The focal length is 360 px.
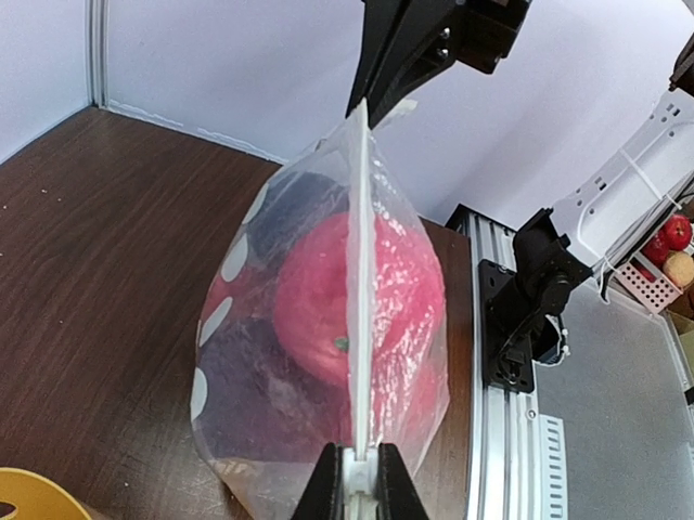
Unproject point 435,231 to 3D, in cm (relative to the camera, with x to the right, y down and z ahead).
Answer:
(11.5, -5.8, 52.3)

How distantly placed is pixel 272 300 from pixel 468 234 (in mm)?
459

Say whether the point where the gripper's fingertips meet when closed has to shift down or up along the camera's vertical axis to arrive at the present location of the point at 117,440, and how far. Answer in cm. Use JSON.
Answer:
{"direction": "down", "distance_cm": 7.8}

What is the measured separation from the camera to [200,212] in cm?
40.3

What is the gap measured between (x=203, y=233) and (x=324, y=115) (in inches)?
10.41

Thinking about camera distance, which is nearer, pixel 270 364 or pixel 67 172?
pixel 270 364

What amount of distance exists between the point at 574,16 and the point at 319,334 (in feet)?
1.666

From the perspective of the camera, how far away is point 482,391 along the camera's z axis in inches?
14.15

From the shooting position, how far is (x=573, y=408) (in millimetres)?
375

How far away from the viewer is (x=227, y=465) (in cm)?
15.9

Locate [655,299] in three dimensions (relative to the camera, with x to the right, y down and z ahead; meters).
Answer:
(0.606, 0.058, 0.568)

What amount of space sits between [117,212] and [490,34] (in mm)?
411

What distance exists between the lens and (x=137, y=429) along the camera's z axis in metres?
0.233

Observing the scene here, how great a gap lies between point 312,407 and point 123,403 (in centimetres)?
21.3

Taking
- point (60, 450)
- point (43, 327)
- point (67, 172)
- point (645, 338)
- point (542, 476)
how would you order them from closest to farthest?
point (60, 450) → point (43, 327) → point (542, 476) → point (67, 172) → point (645, 338)

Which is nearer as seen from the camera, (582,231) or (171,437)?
(171,437)

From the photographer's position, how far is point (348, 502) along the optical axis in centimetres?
7.7

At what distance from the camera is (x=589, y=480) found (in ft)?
1.021

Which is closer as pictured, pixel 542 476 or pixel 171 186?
pixel 542 476

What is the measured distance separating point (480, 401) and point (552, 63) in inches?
17.38

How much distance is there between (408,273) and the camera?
0.142 metres

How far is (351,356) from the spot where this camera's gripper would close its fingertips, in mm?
30

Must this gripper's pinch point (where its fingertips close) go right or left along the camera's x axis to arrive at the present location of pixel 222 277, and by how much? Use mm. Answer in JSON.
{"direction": "left", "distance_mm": 74}

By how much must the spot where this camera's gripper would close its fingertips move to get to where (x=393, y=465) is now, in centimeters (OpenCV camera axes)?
(0.8, -0.7, -1.5)

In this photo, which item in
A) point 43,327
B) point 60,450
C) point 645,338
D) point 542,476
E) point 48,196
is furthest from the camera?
point 645,338

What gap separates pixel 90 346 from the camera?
259 millimetres

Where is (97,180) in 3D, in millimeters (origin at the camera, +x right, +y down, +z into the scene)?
(-338, -118, 384)
